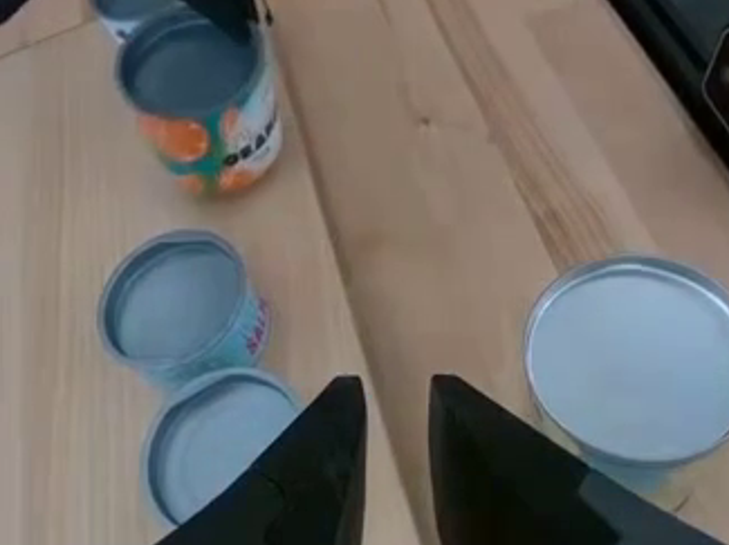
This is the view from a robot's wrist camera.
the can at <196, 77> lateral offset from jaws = 69 mm left
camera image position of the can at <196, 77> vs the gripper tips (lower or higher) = higher
